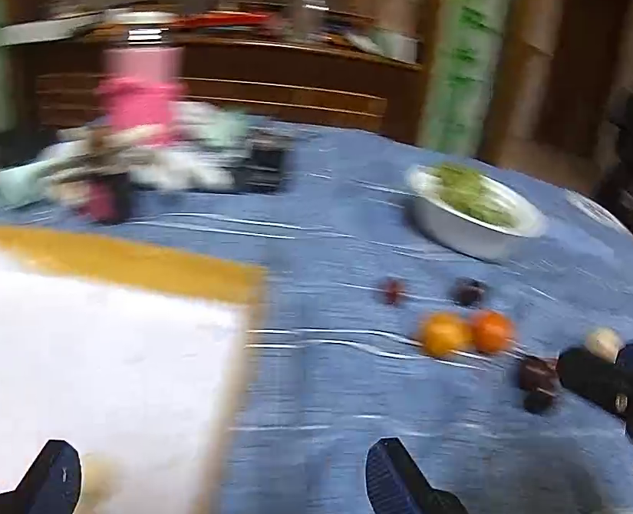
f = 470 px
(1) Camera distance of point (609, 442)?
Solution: 28.5 centimeters
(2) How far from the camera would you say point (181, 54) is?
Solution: 113.5 centimeters
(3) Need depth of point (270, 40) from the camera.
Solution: 117.1 centimeters
